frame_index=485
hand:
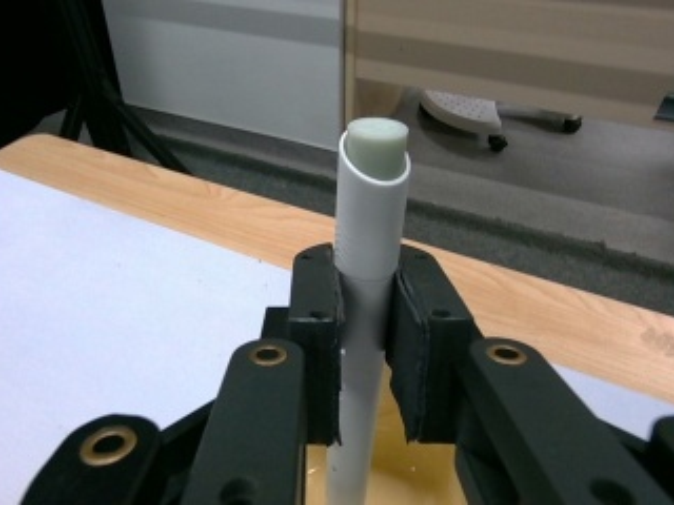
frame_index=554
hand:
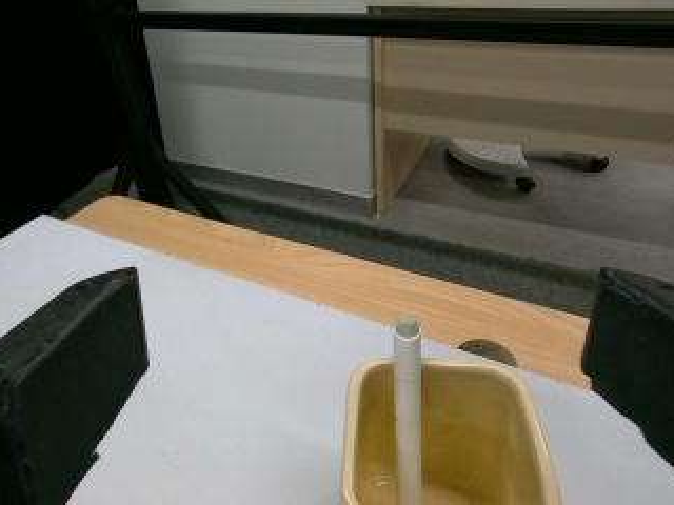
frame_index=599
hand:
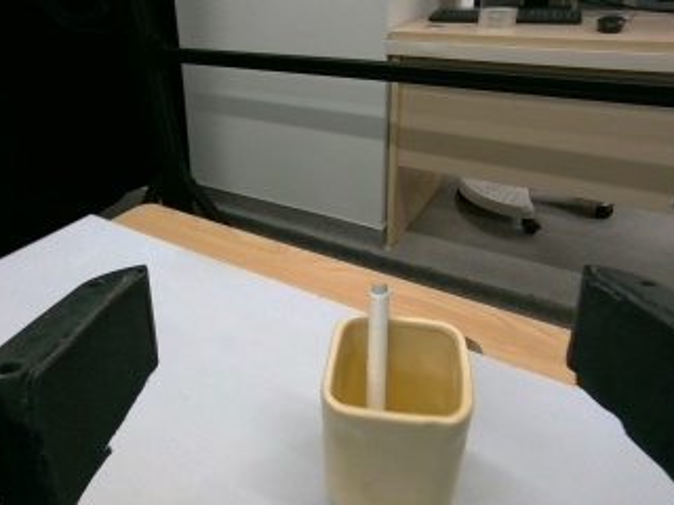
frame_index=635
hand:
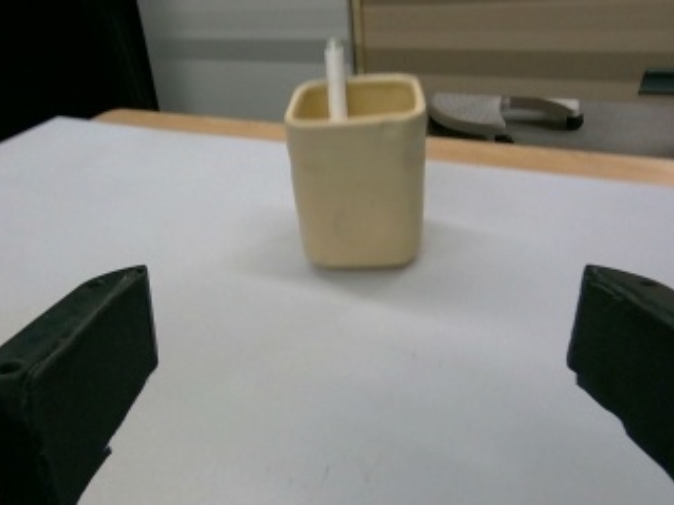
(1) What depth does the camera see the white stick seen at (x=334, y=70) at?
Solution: Measured from the camera, the white stick seen at (x=334, y=70) is 29.8 cm away.
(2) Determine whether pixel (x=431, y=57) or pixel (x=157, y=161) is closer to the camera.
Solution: Pixel (x=431, y=57) and pixel (x=157, y=161) differ in depth, and the closer of them is pixel (x=157, y=161).
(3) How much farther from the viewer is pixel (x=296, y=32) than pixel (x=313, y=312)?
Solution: The depth offset of pixel (x=296, y=32) relative to pixel (x=313, y=312) is 122.4 cm.
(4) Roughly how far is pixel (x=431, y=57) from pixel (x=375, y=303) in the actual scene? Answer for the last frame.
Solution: Measured point to point, pixel (x=431, y=57) and pixel (x=375, y=303) are 132.1 cm apart.
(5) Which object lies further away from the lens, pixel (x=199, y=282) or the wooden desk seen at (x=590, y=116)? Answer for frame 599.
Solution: Comparing pixel (x=199, y=282) with the wooden desk seen at (x=590, y=116), the object at greater depth is the wooden desk seen at (x=590, y=116).
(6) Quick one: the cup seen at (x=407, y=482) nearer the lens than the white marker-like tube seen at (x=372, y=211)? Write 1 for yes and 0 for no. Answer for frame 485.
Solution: 0
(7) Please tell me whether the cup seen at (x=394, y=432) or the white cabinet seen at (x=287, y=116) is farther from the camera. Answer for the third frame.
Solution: For the cup seen at (x=394, y=432) versus the white cabinet seen at (x=287, y=116), the deeper object is the white cabinet.
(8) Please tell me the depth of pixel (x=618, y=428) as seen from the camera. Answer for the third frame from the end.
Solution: Pixel (x=618, y=428) is at a depth of 30.7 cm.
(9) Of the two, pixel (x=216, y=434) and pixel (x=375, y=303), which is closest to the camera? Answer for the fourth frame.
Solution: Of pixel (x=216, y=434) and pixel (x=375, y=303), the camera is closer to pixel (x=216, y=434).
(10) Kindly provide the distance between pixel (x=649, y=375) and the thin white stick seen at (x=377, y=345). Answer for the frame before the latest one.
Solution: The distance separating pixel (x=649, y=375) and the thin white stick seen at (x=377, y=345) is roughly 21.4 cm.
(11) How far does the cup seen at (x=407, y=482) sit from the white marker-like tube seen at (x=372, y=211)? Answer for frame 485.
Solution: The direct distance between the white marker-like tube seen at (x=372, y=211) and the cup seen at (x=407, y=482) works out to 20.1 cm.
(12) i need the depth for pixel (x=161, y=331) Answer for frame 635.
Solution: Pixel (x=161, y=331) is at a depth of 28.8 cm.
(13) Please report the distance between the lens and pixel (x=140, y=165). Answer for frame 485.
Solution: The distance between the lens and pixel (x=140, y=165) is 50.9 cm.
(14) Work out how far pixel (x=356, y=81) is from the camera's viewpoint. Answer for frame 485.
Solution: Pixel (x=356, y=81) appears at a camera distance of 139.1 cm.
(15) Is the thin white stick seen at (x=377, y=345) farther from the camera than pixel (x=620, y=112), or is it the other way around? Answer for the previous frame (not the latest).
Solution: Of the pair the thin white stick seen at (x=377, y=345) and pixel (x=620, y=112), the one farther out is pixel (x=620, y=112).
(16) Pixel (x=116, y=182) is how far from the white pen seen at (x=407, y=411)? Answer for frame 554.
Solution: A string stretched from the white pen seen at (x=407, y=411) to pixel (x=116, y=182) would measure 152.0 cm.
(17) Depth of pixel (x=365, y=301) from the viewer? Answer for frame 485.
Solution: From the lens, pixel (x=365, y=301) is about 9.4 cm away.
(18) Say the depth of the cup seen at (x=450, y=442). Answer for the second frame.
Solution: Measured from the camera, the cup seen at (x=450, y=442) is 25.4 cm away.
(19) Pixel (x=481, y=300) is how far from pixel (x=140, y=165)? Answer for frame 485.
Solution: Taking depth into account, pixel (x=140, y=165) and pixel (x=481, y=300) are 39.1 cm apart.
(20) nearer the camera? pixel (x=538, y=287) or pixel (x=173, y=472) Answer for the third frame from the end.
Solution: Of pixel (x=173, y=472) and pixel (x=538, y=287), the one nearer the lens is pixel (x=173, y=472).
